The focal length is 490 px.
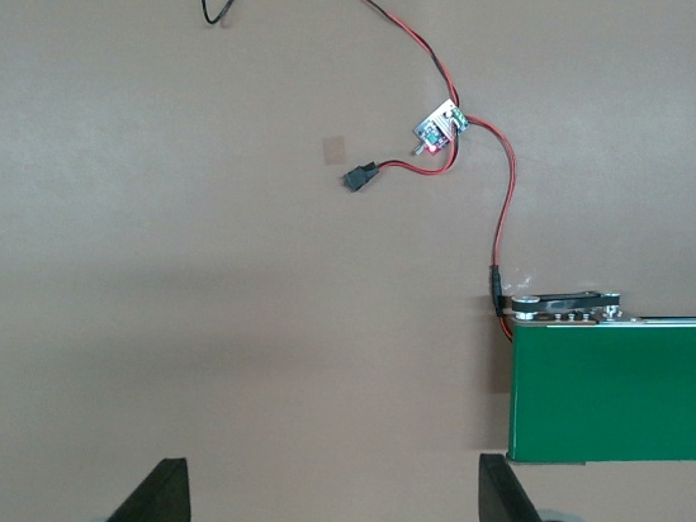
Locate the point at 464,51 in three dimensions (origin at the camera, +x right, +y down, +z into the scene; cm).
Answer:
(12.4, -22.2, 52.2)

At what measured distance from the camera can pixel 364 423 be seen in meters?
0.581

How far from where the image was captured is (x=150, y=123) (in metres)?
0.550

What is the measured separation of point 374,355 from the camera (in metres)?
0.570

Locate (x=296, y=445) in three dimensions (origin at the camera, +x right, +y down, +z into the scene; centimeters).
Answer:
(-6.3, 22.4, 58.9)

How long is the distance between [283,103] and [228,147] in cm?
7.7

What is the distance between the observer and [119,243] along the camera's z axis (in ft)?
1.865

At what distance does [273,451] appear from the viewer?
1.940 ft

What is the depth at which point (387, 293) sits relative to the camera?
559 mm

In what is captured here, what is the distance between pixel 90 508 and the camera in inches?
24.09

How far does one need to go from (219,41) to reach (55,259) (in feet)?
1.012

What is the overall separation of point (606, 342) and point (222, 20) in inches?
20.53

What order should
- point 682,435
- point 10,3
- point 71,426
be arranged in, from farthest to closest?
point 71,426 → point 10,3 → point 682,435

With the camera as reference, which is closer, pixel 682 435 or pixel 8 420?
pixel 682 435

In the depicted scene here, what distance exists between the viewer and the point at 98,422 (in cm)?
59.7

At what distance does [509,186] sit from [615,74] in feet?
0.527

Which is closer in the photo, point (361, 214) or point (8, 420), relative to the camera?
point (361, 214)

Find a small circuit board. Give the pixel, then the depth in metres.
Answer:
(438, 131), 0.528 metres
